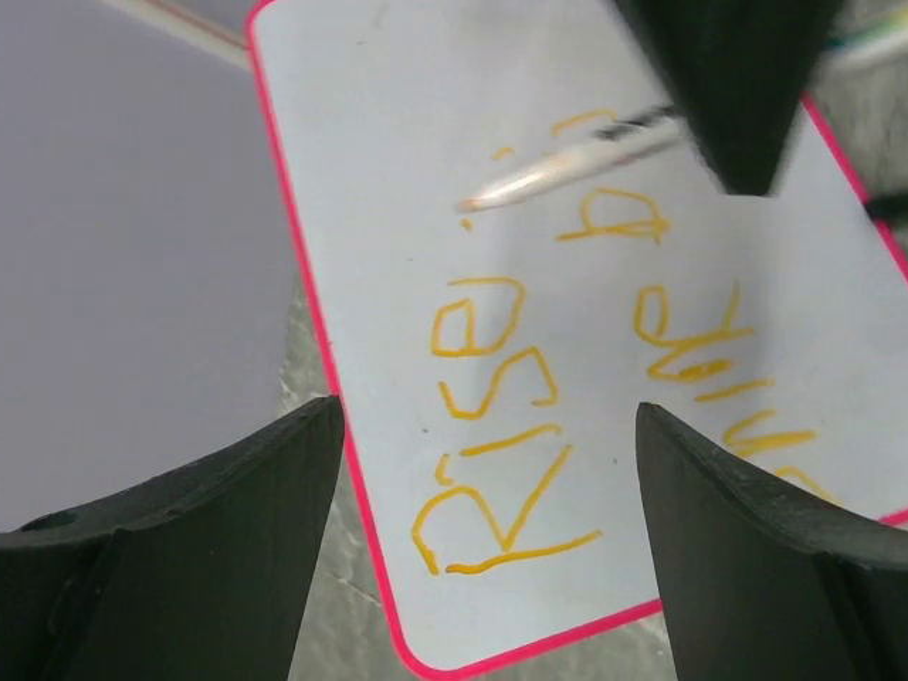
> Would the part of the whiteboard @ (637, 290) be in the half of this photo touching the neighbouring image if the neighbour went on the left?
no
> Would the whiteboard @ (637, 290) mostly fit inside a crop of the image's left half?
no
